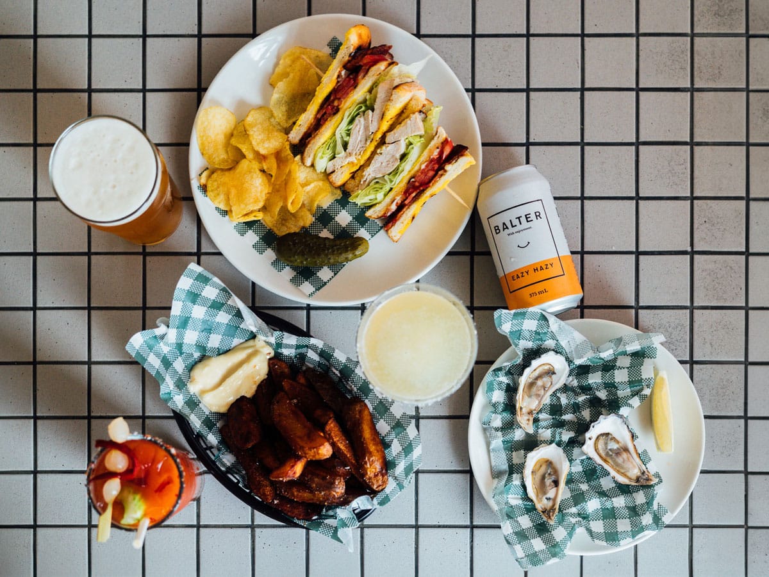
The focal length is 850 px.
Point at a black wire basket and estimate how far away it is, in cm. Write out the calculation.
Position in the image: (231, 478)
Edge pixels: (252, 508), (257, 312)
Size in pixels = sqrt((257 - 252)**2 + (508 - 312)**2) = 196 px
Actual size ~ 17.0 cm
Depth = focal length * actual size / size in pixels = 850 * 17.0 / 196 = 73.7 cm
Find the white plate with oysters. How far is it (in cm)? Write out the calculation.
Position in the image: (641, 422)
Edge pixels: (468, 438), (703, 434)
Size in pixels = sqrt((703 - 468)**2 + (438 - 434)**2) = 235 px
Actual size ~ 20.9 cm
Depth = focal length * actual size / size in pixels = 850 * 20.9 / 235 = 75.6 cm
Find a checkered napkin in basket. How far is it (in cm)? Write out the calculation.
Position in the image: (234, 326)
Edge pixels: (169, 319), (411, 478)
Size in pixels = sqrt((411 - 169)**2 + (478 - 319)**2) = 290 px
Actual size ~ 25.2 cm
Depth = focal length * actual size / size in pixels = 850 * 25.2 / 290 = 73.9 cm
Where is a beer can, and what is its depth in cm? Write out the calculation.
Position in the image: (528, 242)
Edge pixels: (504, 170), (553, 314)
Size in pixels = sqrt((553 - 504)**2 + (314 - 170)**2) = 152 px
Actual size ~ 12.9 cm
Depth = focal length * actual size / size in pixels = 850 * 12.9 / 152 = 72.1 cm
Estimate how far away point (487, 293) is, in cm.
78.7
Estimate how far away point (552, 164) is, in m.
0.79
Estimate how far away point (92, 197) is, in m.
0.69
